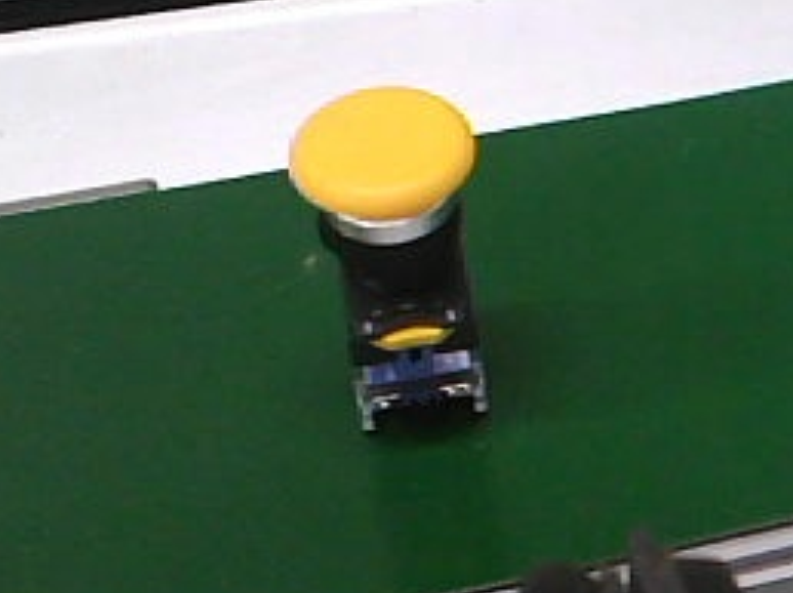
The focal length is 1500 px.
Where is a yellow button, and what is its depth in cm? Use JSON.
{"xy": [385, 152], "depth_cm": 28.9}
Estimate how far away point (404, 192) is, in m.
0.28
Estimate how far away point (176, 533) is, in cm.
33.3
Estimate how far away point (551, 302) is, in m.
0.38
